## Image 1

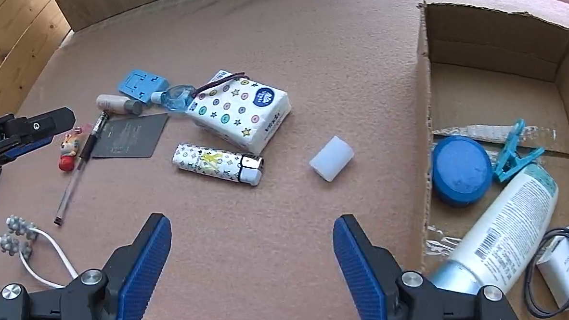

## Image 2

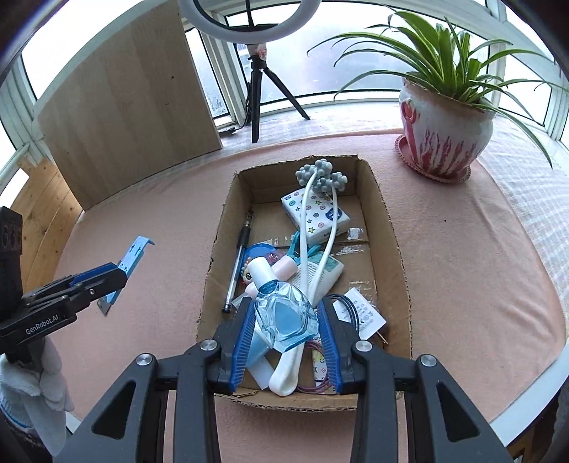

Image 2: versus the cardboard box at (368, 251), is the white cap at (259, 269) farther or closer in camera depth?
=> Closer
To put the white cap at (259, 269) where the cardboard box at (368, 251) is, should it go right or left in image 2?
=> Right
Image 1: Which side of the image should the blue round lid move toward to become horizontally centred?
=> Left
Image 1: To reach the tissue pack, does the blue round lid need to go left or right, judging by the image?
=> Left
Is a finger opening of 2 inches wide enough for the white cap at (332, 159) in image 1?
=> Yep
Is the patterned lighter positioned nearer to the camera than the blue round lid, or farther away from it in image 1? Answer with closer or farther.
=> Farther
